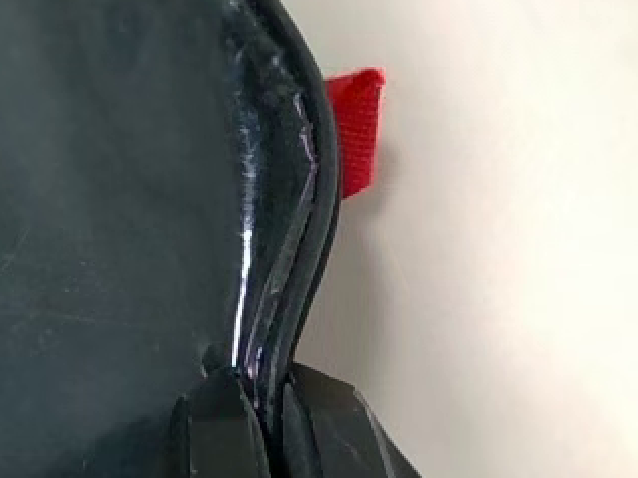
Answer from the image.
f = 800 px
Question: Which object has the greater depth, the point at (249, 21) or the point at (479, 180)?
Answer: The point at (479, 180)

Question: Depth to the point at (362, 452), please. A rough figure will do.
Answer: 75 millimeters

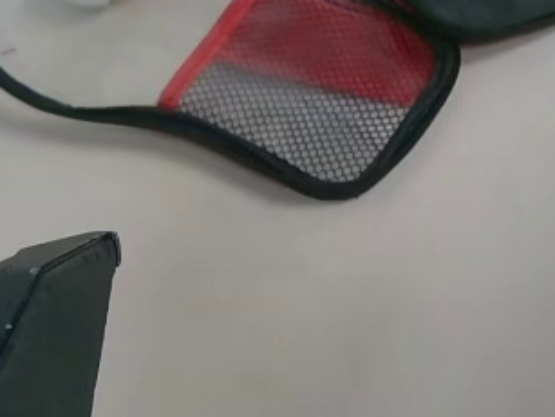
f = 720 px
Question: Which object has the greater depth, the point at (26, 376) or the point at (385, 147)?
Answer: The point at (385, 147)

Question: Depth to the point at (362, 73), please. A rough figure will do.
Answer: 317 millimeters

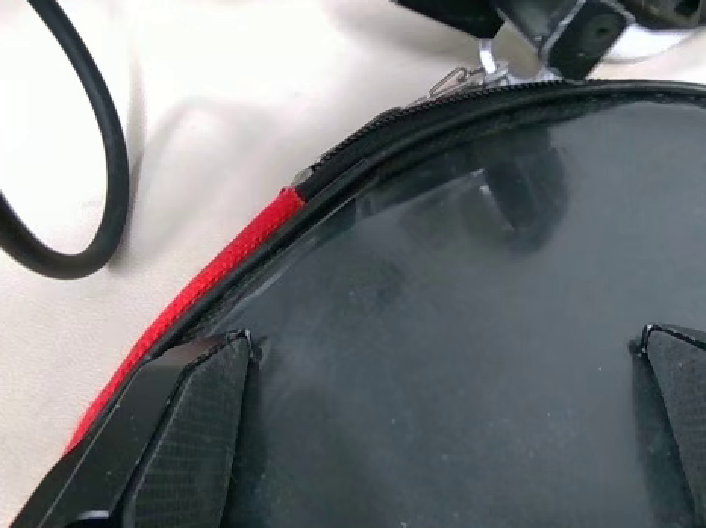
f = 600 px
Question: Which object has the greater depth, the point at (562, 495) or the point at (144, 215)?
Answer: The point at (144, 215)

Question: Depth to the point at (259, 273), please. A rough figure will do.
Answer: 112 millimeters

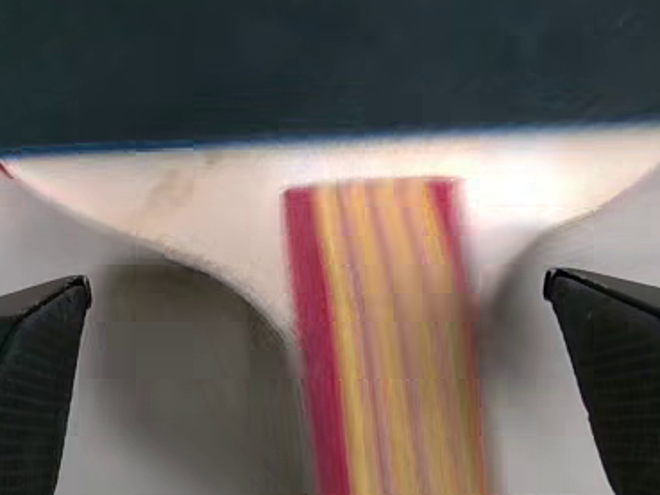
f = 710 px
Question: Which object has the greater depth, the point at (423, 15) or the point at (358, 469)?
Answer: The point at (423, 15)

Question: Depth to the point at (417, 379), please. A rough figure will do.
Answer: 100 millimeters

